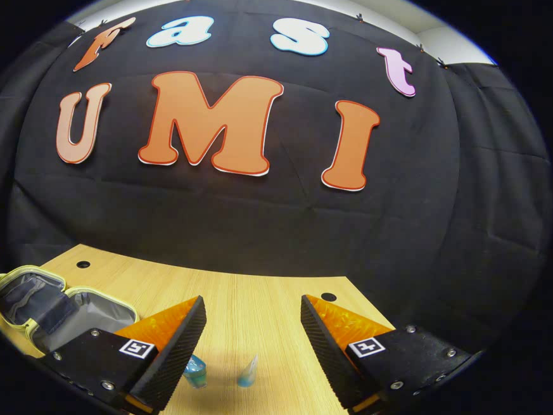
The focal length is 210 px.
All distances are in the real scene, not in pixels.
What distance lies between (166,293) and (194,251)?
179 mm

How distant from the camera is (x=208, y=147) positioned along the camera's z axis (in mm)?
486

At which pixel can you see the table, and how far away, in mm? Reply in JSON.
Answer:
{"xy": [235, 293], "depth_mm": 549}

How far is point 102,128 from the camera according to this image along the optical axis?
39.8 cm

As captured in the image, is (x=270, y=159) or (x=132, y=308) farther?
(x=270, y=159)

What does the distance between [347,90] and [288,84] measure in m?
0.186

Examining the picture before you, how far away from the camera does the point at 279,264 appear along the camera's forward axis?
656mm

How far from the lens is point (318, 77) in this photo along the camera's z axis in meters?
0.472

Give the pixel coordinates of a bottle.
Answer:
(194, 371)

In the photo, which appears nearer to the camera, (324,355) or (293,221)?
(324,355)

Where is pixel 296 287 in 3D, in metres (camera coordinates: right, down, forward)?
(0.072, 0.303, 0.634)

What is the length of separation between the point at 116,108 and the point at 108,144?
0.133 metres

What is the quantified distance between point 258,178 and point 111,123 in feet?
1.611

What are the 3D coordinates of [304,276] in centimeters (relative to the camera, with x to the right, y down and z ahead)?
(10.6, 28.0, 69.4)

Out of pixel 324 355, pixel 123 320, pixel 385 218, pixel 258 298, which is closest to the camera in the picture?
pixel 324 355

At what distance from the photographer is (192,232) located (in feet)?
1.859

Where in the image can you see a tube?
[246, 373]

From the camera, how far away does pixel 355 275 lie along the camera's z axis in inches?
28.94

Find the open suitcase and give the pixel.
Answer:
[52, 302]

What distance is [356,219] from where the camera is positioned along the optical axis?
641 millimetres

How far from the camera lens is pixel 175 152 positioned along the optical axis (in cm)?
47.4
